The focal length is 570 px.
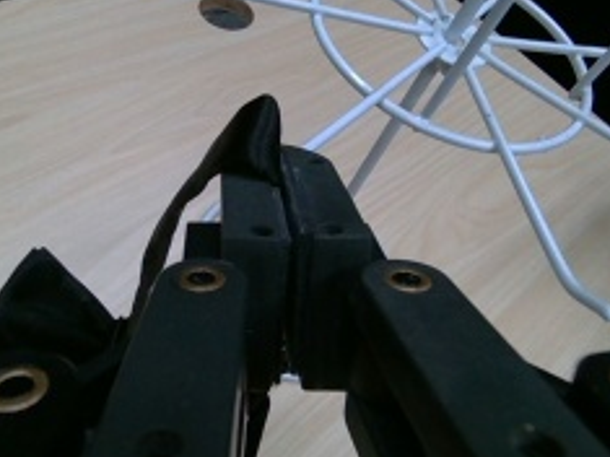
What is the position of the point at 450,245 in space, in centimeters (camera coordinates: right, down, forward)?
(10.3, 1.2, 42.5)

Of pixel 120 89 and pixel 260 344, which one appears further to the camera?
pixel 120 89

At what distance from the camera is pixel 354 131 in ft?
1.490

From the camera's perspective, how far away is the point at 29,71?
38.3 centimetres

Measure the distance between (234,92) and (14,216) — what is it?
0.635 ft

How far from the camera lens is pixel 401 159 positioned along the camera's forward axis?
45.4cm

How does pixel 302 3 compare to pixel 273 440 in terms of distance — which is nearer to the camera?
pixel 302 3

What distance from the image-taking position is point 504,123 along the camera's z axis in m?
0.519

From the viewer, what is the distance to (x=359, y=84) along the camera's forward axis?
176 mm

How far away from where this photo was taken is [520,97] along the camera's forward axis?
0.546 m

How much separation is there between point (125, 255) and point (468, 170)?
28.4cm

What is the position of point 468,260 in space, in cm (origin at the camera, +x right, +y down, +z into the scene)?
(11.5, 2.3, 42.3)

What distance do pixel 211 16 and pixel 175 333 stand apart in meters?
0.461

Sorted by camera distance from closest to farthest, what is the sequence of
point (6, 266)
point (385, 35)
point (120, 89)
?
point (6, 266), point (120, 89), point (385, 35)

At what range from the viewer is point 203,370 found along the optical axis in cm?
6.1

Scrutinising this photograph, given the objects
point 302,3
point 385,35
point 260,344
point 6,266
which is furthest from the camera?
point 385,35

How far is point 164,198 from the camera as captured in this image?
366mm

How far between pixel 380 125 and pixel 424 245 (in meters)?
0.110

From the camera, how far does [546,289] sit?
43.3 cm

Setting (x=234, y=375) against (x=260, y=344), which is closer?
(x=234, y=375)

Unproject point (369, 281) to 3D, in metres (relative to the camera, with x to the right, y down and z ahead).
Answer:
(0.009, 0.007, 0.079)

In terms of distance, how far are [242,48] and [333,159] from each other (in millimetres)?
129

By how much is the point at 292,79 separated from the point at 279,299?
0.398 metres
